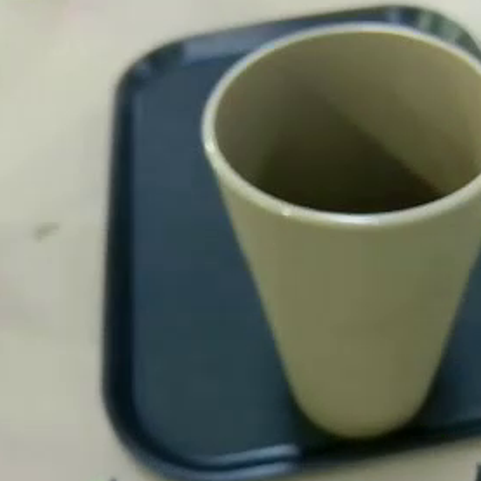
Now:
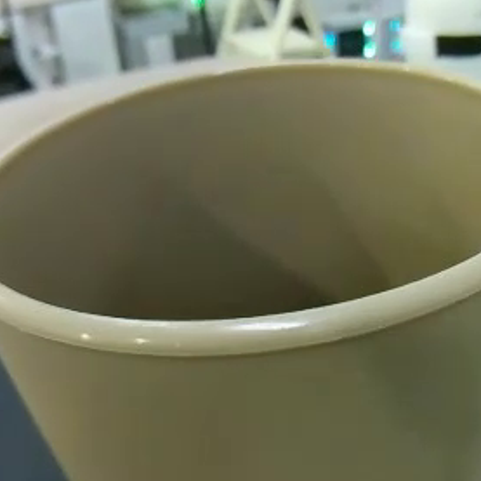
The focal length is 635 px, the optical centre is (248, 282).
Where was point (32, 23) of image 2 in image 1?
out of view
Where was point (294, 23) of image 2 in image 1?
out of view
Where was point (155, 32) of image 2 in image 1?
out of view
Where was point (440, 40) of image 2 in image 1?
out of view
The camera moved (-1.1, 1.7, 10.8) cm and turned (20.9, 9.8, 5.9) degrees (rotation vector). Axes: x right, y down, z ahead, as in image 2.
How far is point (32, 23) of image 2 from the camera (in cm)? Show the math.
Match in image 1: out of view, so can't triangulate
Estimated depth ≈ 163.8 cm
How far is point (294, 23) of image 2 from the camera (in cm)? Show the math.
Match in image 1: out of view, so can't triangulate
Estimated depth ≈ 173.4 cm
